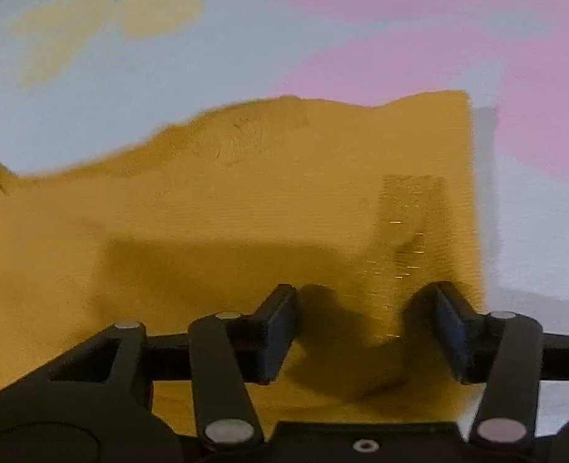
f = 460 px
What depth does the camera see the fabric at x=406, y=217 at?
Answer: 146 millimetres
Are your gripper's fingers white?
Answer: No, they're black
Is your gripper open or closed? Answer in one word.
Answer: Open
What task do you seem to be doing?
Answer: Handling or folding a cloth
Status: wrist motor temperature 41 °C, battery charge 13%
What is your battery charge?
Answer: 13%
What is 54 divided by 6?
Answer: 9
